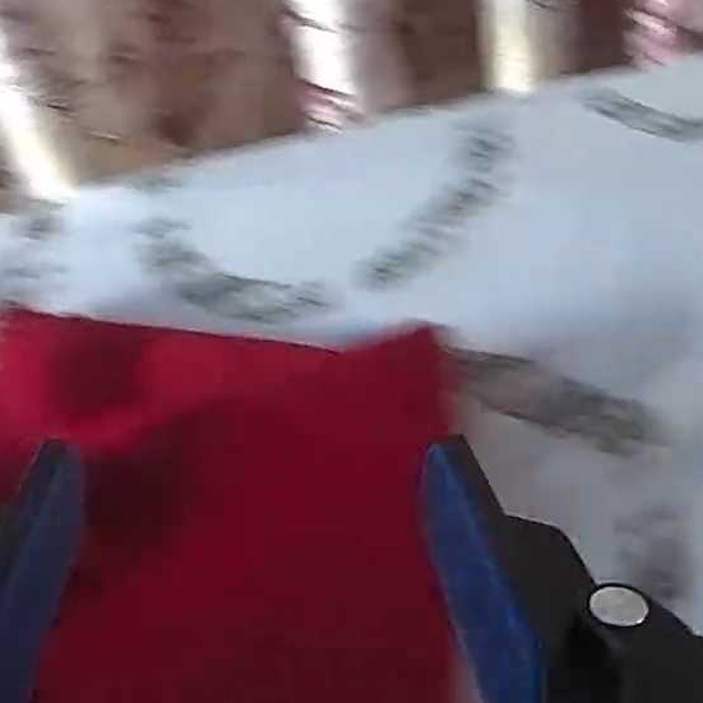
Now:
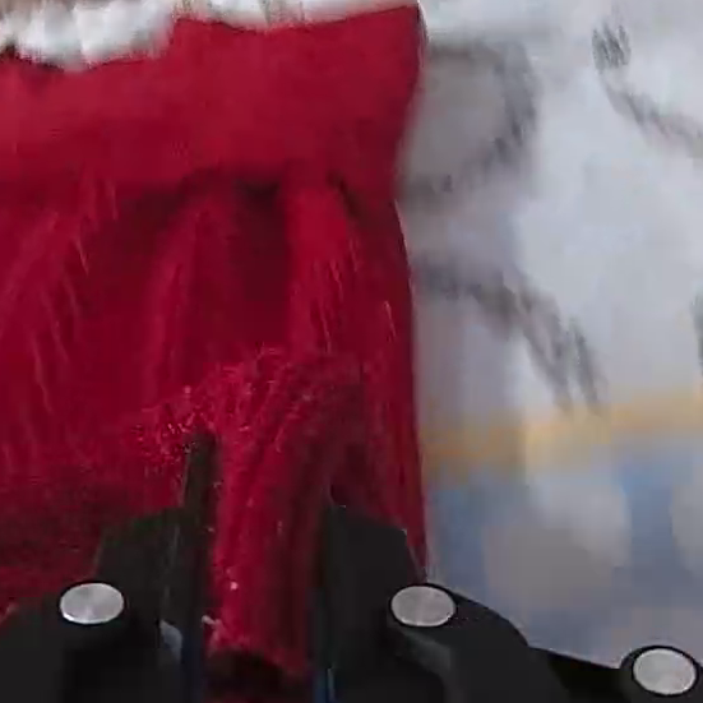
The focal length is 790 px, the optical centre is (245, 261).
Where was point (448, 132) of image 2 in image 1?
hidden
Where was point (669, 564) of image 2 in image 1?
out of view
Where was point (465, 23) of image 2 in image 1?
[513, 295]
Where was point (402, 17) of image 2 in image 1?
[419, 383]
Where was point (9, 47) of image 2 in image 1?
out of view
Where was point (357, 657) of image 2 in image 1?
on the gripper
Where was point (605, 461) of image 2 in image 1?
out of view
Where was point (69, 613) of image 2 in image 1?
on the gripper
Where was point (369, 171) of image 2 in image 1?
out of view
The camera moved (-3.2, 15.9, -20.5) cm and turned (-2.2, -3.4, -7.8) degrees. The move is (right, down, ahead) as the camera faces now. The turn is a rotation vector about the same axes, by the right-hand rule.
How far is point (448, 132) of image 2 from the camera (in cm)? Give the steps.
Match in image 1: hidden, so can't triangulate
Depth ≈ 37.4 cm
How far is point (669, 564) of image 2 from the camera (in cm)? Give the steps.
Match in image 1: out of view, so can't triangulate
Depth ≈ 19.6 cm
